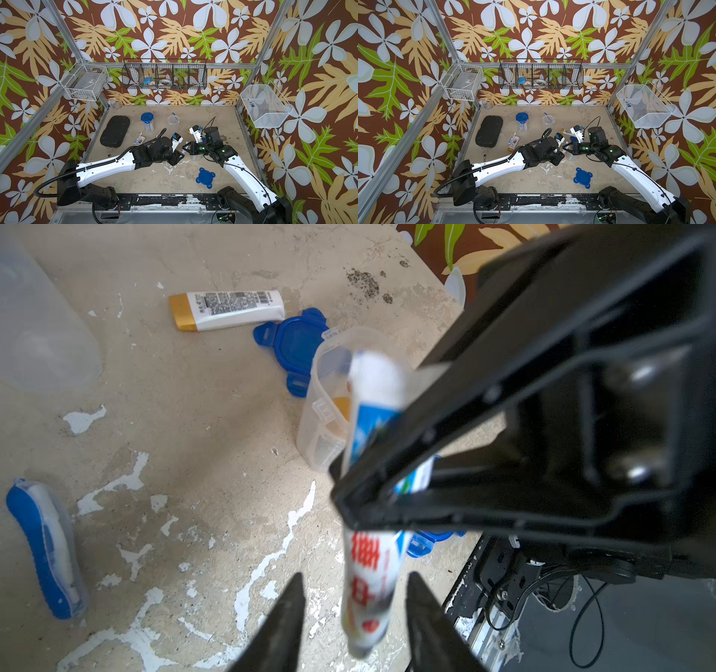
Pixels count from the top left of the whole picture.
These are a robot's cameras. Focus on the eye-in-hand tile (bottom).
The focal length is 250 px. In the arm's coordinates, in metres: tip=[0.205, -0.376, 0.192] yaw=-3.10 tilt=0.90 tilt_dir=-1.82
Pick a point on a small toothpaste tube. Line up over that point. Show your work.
Small toothpaste tube: pixel (367, 592)
Spot straight below the gripper: (355, 588)
Offset right in the picture ≈ -0.004 m
Offset up in the picture ≈ 0.000 m
Picture right, in the arm's axes = (cos(yaw), sin(yaw)) = (cos(-3.10), sin(-3.10)) = (-0.999, -0.042)
Picture up, in the arm's axes = (-sin(yaw), cos(yaw)) = (0.042, -0.999)
Move = offset right × picture right + offset up × picture up = -0.004 × (-0.999, -0.042) + 0.000 × (0.042, -0.999) = (0.004, 0.000) m
Goal = tip + move = (0.205, -0.376) + (0.004, 0.000) = (0.209, -0.376) m
Length of the move = √(0.004² + 0.000²) = 0.004 m
Lined up already (within 0.02 m)? 0.004 < 0.02, so yes
